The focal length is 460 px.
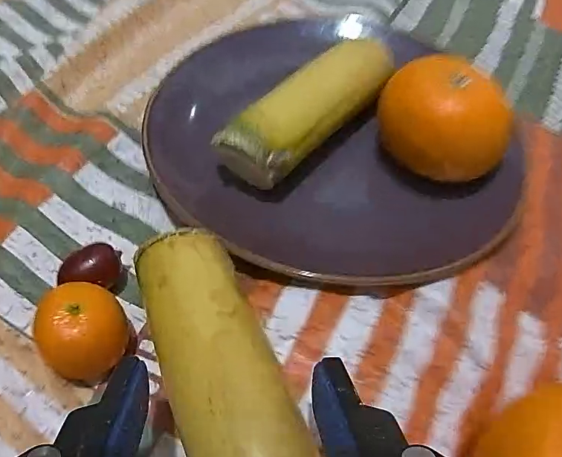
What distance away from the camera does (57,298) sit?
139 millimetres

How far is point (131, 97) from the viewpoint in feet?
0.768

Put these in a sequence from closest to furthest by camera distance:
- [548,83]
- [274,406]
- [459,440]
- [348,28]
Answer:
[274,406] → [459,440] → [348,28] → [548,83]

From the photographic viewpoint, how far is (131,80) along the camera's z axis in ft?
0.801

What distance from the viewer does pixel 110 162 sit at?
21.3 cm

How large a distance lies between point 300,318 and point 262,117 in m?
0.087

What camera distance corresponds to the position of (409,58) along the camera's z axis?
0.250m

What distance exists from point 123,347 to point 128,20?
219mm

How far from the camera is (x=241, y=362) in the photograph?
0.344ft

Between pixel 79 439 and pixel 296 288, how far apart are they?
0.104 m

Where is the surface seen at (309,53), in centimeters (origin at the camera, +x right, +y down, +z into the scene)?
(1.9, -10.3, 25.8)

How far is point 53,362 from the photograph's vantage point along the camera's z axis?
0.134 metres

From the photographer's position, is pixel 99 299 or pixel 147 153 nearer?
pixel 99 299

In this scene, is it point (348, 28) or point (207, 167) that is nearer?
point (207, 167)

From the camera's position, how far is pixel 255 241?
0.179 meters

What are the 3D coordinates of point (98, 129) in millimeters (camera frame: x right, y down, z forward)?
(-92, -52, 218)

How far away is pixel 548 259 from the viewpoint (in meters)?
0.181

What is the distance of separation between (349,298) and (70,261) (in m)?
0.106

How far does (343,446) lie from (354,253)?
100 millimetres

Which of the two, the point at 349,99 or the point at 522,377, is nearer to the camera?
the point at 522,377

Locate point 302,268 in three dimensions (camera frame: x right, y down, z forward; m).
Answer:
(0.008, 0.014, 0.167)

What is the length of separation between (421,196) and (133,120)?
14.8 cm

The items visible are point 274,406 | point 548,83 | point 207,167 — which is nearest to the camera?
point 274,406
